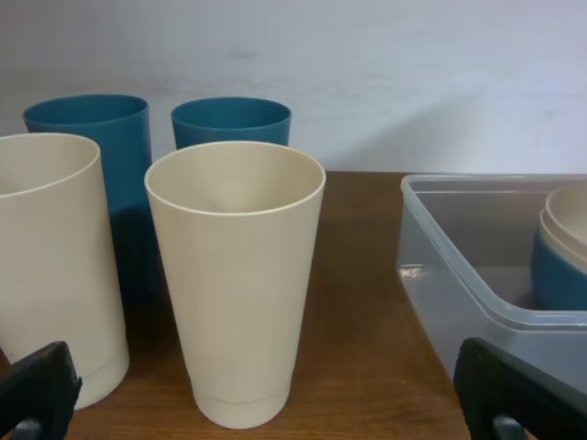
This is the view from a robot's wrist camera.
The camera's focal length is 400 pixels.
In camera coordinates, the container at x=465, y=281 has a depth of 25.7 cm.
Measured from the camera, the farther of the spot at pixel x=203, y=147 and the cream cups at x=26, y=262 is the spot at pixel x=203, y=147.
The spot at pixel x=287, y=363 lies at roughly 24.5 cm from the camera.
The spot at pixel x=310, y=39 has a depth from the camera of 54.5 cm.
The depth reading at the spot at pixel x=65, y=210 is 19.1 cm.
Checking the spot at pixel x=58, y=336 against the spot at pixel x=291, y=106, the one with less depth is the spot at pixel x=58, y=336.
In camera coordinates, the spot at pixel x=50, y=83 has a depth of 55.2 cm.
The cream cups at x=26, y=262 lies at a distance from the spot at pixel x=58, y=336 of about 5.8 cm.
